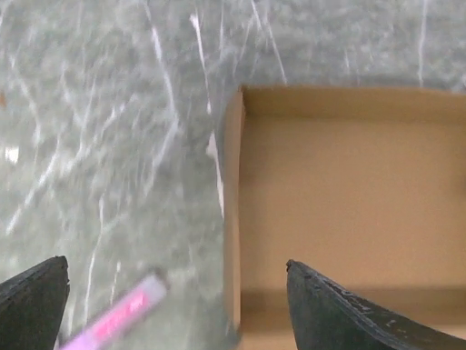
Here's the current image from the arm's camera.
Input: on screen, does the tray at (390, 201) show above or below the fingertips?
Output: Above
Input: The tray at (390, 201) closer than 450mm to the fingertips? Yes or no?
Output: Yes
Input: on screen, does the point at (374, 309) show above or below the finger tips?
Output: Below
